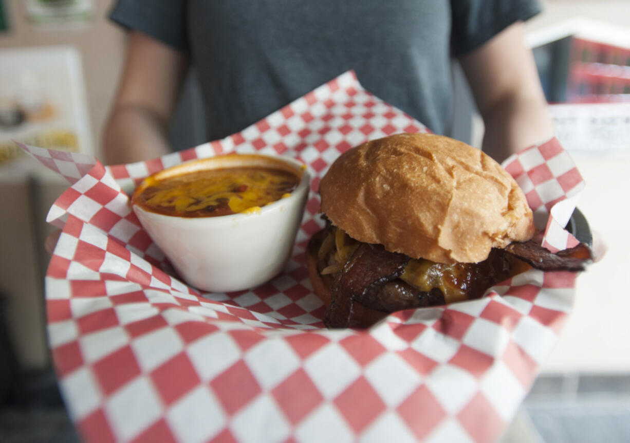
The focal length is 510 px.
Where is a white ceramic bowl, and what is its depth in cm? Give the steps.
Position in the image: (230, 234)
Edge pixels: (166, 256), (304, 204)
Size in pixels = sqrt((304 - 166)^2 + (256 - 204)^2) = 147 px
Real size: about 8.6 cm
Distance from the camera = focal length * real size / size in pixels = 510 * 8.6 / 147 = 29.8 cm
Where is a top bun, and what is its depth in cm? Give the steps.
Position in the image: (425, 198)
Edge pixels: (321, 181), (531, 217)
Size in pixels = sqrt((531 - 321)^2 + (217 - 181)^2) = 213 px
Real size: about 11.1 cm
Distance from the camera = focal length * real size / size in pixels = 510 * 11.1 / 213 = 26.6 cm
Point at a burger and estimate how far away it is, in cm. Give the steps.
Position in the image: (420, 229)
Edge pixels: (309, 242), (587, 247)
Size in pixels = sqrt((587 - 309)^2 + (247 - 242)^2) = 278 px
Real size: about 14.6 cm
Distance from the camera = focal length * real size / size in pixels = 510 * 14.6 / 278 = 26.8 cm
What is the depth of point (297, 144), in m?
0.403
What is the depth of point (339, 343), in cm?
20.6
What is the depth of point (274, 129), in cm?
40.5
